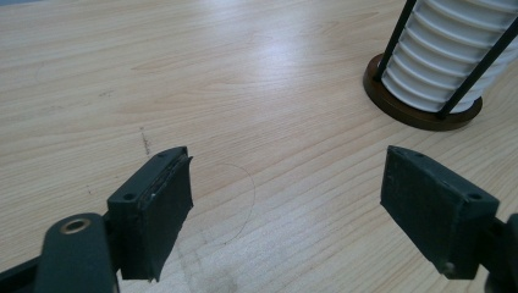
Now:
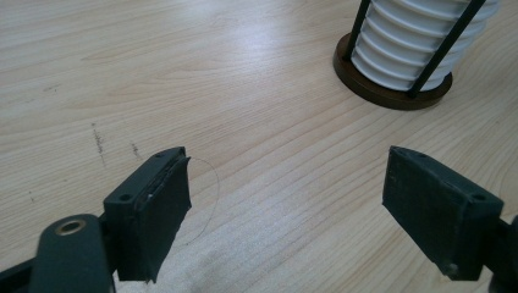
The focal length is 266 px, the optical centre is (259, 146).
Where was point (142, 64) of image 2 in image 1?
[185, 75]
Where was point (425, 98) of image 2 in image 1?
[455, 120]
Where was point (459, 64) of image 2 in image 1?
[490, 89]
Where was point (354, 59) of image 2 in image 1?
[385, 79]
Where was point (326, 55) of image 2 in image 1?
[357, 74]
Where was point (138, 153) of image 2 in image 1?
hidden
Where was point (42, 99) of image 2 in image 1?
[97, 103]
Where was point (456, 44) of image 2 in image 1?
[488, 71]
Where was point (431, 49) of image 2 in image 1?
[463, 74]
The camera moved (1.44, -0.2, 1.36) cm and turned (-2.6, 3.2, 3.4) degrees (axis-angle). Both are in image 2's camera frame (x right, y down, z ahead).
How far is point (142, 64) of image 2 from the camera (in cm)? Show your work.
Same point in image 1: (185, 75)
Lens distortion: small
With the camera's turn undone = (185, 75) rotated by (2.6, -3.2, -3.4) degrees = (163, 66)
Shift in x = 163 − 142 = 21 px
Pixels from centre = 163 − 259 = -96 px
Depth = (focal length × move right − pixels from centre × move ahead) ÷ shift = (266 × 1.44 − (-96) × 1.36) ÷ 21 = (383.04 − (-130.56)) ÷ 21 = 513.6 ÷ 21 = 24.5 cm
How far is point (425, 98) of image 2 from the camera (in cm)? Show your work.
Same point in image 1: (455, 120)
Lens distortion: small
With the camera's turn undone = (455, 120) rotated by (2.6, -3.2, -3.4) degrees = (432, 98)
Shift in x = 432 − 425 = 7 px, too small to triangulate
Depth ≈ 22.0 cm
